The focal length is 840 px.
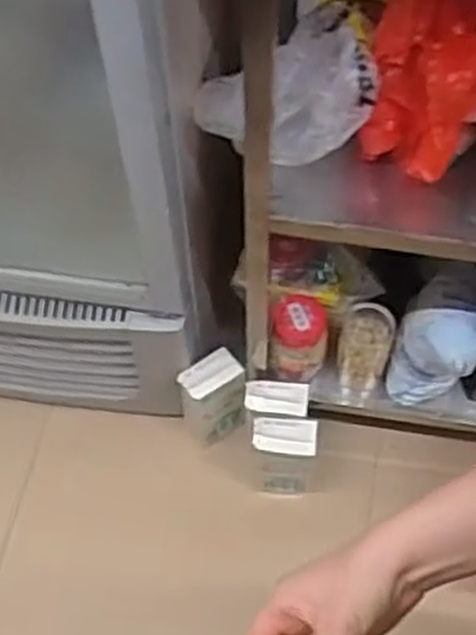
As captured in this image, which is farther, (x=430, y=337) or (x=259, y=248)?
(x=430, y=337)

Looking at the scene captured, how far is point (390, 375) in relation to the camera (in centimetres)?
141.4

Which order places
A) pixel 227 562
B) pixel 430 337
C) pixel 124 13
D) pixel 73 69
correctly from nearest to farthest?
pixel 124 13 < pixel 73 69 < pixel 430 337 < pixel 227 562

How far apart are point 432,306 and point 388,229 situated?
0.37m

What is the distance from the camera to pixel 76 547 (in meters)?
1.42

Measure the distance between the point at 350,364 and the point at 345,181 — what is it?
43.7 centimetres

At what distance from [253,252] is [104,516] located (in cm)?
58.5

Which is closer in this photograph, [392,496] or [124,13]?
[124,13]

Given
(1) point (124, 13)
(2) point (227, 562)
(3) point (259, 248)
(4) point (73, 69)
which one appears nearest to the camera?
(1) point (124, 13)

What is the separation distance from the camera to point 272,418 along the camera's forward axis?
1359mm

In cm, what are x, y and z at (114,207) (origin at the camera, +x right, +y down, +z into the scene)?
(-16.8, -15.0, 117.0)

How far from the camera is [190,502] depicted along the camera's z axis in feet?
4.88

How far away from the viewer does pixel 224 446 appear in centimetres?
153.0

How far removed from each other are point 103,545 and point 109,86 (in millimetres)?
788

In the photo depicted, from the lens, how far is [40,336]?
4.564 ft

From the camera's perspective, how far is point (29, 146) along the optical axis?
3.640 feet

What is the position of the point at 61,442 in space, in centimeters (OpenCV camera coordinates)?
(-30.8, 22.0, 149.0)

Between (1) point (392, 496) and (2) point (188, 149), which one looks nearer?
(2) point (188, 149)

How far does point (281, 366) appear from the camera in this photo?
4.669 ft

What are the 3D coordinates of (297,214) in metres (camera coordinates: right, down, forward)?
(0.074, -0.128, 1.044)

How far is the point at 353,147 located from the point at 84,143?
343 mm

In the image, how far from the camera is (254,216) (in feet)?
3.45

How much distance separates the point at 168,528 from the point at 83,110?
751 mm
